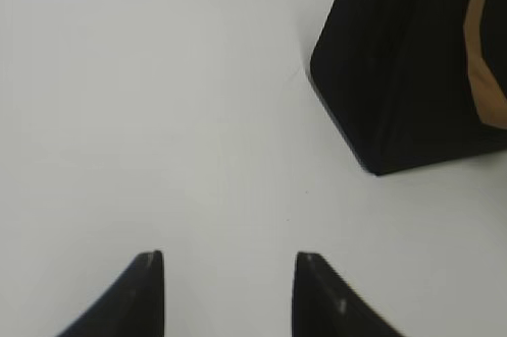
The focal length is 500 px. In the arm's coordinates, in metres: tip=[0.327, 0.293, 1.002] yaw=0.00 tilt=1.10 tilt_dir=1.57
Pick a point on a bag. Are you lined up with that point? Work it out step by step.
Bag: at (421, 50)
Spot straight below the gripper: below the image
Gap right in the image: about 0.147 m
Gap up in the image: about 0.256 m
Image right, in the arm's axes = (cos(yaw), sin(yaw)) = (cos(0.00), sin(0.00)) = (1.000, 0.000)
Image up, in the arm's axes = (-sin(yaw), cos(yaw)) = (0.000, 1.000)
Move = gap right * image right + gap up * image up = 0.147 * (1.000, 0.000) + 0.256 * (0.000, 1.000) = (0.147, 0.256) m
Target = tip + move = (0.327, 0.293) + (0.147, 0.256) = (0.474, 0.549) m
Distance to move = sqrt(0.147^2 + 0.256^2) = 0.295 m
Lined up (within 0.02 m)? 0.295 >= 0.02, so no
